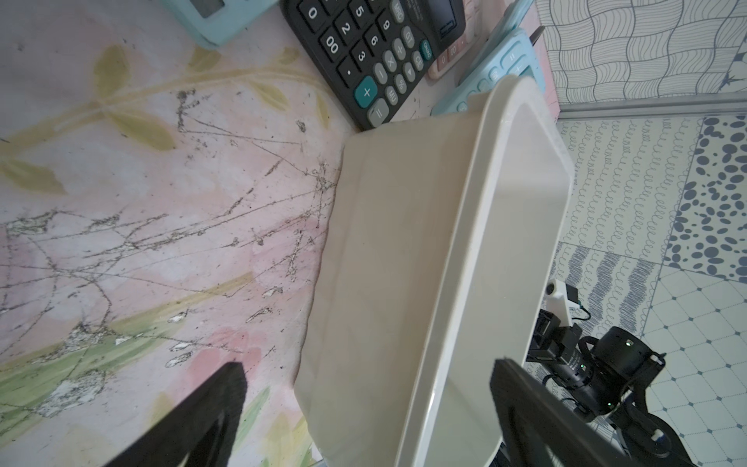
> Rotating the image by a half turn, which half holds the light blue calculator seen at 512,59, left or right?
left
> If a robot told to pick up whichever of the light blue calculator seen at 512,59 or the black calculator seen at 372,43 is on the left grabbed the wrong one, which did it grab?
the light blue calculator
